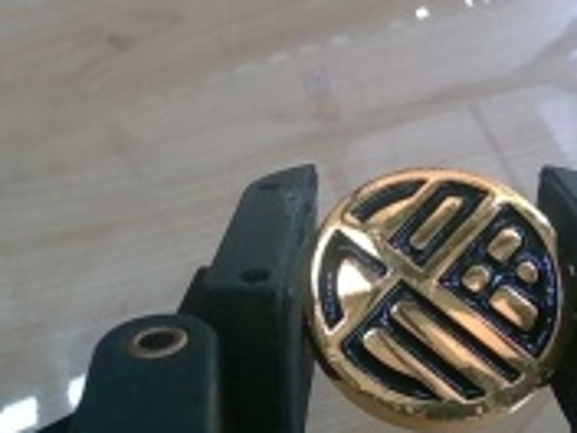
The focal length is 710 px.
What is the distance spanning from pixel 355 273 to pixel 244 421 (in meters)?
0.026

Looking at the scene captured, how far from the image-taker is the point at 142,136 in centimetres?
21.3

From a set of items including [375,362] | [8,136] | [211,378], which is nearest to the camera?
[211,378]

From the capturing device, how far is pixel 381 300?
0.094m

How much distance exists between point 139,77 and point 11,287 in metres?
0.075

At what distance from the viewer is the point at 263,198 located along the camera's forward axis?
0.102 metres

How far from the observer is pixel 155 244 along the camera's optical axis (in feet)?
0.637

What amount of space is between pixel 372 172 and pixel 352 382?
12.0 centimetres

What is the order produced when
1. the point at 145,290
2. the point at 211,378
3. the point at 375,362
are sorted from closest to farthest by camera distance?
1. the point at 211,378
2. the point at 375,362
3. the point at 145,290

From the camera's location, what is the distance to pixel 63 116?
0.718 feet

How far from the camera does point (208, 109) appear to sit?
0.217 metres

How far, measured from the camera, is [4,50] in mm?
234

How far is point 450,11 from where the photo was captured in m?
0.235

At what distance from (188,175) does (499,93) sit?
0.098 m

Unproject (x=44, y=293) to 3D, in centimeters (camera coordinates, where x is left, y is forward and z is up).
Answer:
(6.1, 18.8, -2.0)

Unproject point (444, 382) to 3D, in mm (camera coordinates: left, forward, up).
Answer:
(-19, 87, -21)

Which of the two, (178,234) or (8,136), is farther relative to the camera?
(8,136)

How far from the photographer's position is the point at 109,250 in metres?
0.194

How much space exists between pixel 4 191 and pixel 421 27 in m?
0.137

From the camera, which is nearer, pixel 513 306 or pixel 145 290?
pixel 513 306

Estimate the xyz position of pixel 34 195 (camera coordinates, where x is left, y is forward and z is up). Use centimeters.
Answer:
(6.9, 20.4, 0.6)

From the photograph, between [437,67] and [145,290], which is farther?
[437,67]

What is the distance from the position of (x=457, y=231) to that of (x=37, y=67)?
0.173m
